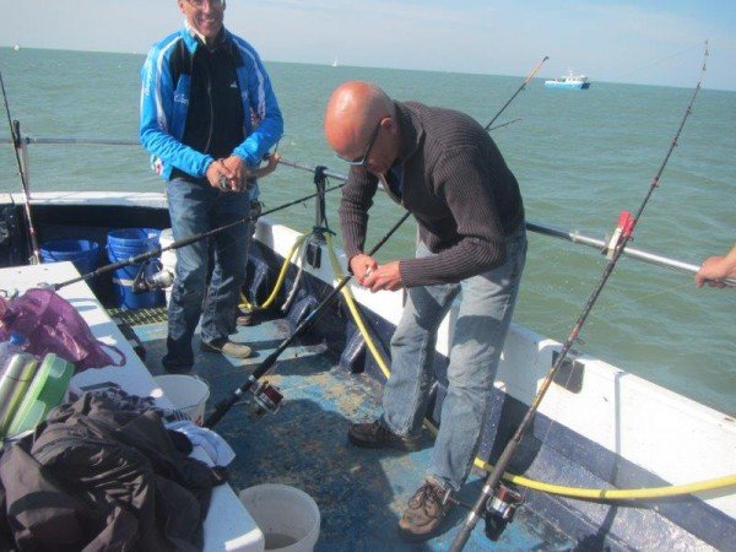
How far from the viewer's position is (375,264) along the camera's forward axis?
8.50 feet

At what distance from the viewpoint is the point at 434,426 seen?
3.25 meters

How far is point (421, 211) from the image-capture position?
7.93 ft

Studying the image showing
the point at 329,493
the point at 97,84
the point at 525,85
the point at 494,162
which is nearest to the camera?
the point at 494,162

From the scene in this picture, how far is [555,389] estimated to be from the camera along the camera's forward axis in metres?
2.65

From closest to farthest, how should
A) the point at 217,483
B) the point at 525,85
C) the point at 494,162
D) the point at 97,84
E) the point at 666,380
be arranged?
the point at 217,483 → the point at 494,162 → the point at 525,85 → the point at 666,380 → the point at 97,84

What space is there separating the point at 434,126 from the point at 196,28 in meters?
1.87

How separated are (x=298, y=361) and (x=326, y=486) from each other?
4.14 feet

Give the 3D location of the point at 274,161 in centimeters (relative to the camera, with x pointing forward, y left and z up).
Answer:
(408, 66, 81)

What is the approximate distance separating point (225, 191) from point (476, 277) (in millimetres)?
1706

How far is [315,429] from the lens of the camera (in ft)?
10.9

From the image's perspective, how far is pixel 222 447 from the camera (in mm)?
1981

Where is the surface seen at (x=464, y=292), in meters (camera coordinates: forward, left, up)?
(2.63, -0.44, -0.08)

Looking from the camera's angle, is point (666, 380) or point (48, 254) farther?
point (666, 380)

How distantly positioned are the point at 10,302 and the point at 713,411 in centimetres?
277

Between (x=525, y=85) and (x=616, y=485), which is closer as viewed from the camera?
(x=616, y=485)

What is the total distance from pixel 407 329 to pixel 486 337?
0.51 meters

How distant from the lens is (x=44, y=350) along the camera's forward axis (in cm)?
225

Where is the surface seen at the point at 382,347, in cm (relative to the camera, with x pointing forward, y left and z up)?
(369, -9, -46)

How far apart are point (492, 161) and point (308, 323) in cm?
138

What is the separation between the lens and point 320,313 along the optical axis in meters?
3.24

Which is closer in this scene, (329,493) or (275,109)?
(329,493)

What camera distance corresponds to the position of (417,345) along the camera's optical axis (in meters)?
2.92
